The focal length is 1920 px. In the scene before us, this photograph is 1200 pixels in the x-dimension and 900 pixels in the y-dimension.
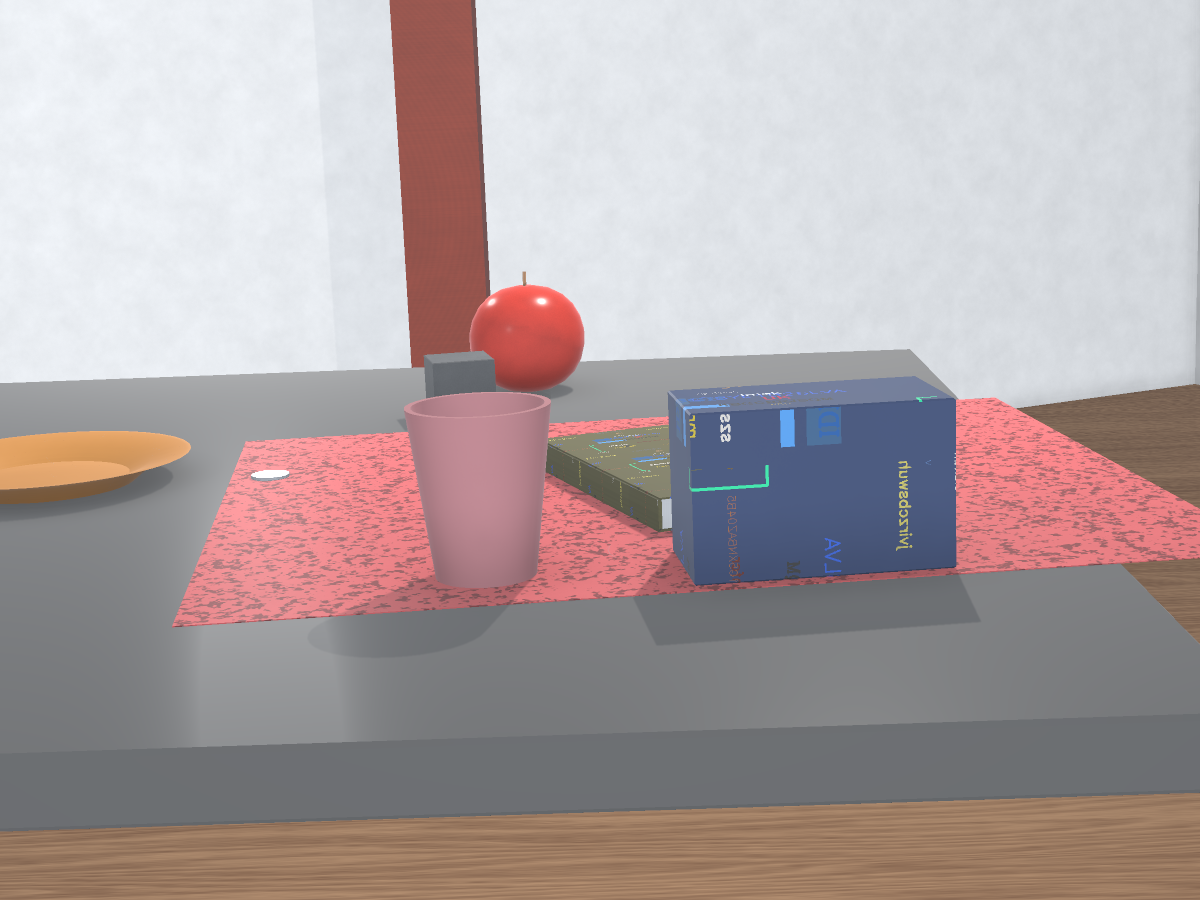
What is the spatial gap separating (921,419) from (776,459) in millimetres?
68

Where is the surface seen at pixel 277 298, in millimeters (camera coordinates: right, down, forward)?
(-630, -296, 3758)

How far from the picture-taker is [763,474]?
85.8 centimetres

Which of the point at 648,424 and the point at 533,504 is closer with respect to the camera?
the point at 533,504

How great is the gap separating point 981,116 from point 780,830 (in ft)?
8.639

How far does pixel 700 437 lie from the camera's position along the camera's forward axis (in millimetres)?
851

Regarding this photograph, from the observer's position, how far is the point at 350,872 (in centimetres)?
207.5

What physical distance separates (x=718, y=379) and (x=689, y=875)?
0.792m

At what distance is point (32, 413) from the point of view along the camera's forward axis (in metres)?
1.393

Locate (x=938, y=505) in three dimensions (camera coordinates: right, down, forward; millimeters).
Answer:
(153, 25, 870)

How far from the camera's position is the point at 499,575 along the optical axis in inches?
34.45

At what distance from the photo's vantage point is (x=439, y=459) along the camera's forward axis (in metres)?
0.861

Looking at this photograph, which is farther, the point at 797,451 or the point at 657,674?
the point at 797,451

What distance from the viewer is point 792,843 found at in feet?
6.901

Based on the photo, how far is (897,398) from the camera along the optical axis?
866mm

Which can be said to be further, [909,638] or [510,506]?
[510,506]

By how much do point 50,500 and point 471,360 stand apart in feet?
1.005
